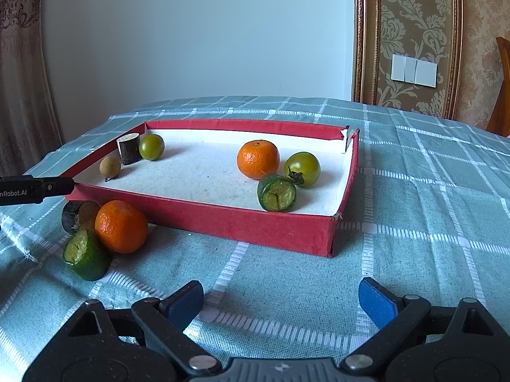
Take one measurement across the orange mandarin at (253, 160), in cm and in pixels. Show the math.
Real size ≈ 4.2 cm
Endpoints: (237, 165), (279, 153)
Size in the image = √((279 - 237)² + (165 - 153)²) = 44 px
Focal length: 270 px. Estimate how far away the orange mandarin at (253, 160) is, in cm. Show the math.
Distance = focal length · real size / size in the image = 270 · 4.2 / 44 = 25.8 cm
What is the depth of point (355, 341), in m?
0.126
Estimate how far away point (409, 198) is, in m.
0.239
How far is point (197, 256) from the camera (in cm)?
18.2
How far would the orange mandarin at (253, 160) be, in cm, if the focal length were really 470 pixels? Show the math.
Distance = focal length · real size / size in the image = 470 · 4.2 / 44 = 44.9 cm
